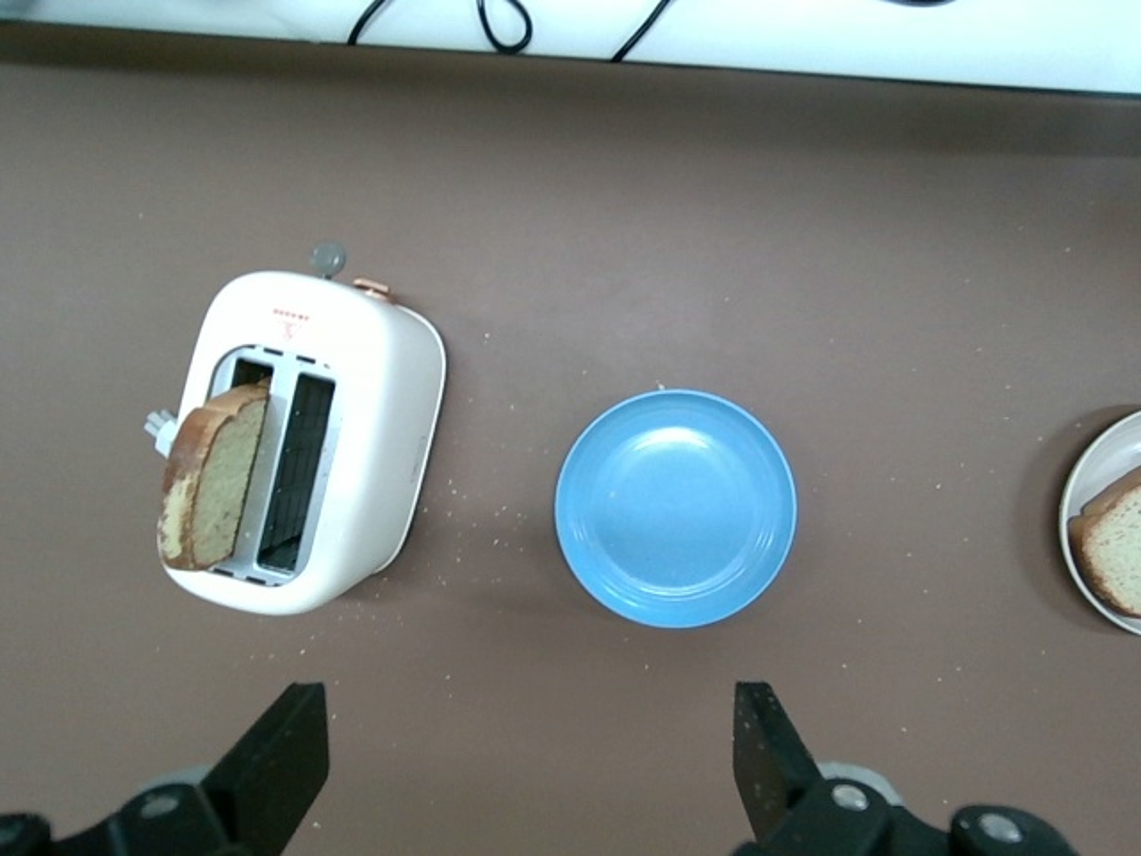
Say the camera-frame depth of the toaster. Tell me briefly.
Looks like 43.3 centimetres.
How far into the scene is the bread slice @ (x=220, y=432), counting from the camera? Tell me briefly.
About 38.4 centimetres.
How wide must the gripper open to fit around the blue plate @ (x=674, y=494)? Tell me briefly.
19.9 centimetres, roughly.
